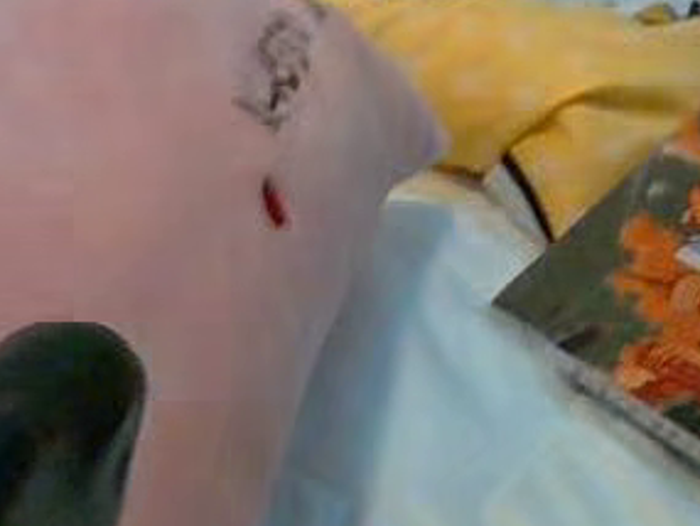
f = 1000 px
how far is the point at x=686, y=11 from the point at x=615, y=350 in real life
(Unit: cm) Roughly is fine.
~39 centimeters
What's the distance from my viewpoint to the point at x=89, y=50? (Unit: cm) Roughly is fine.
~20 centimeters
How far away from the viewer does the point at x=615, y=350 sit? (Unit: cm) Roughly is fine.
~32 centimeters
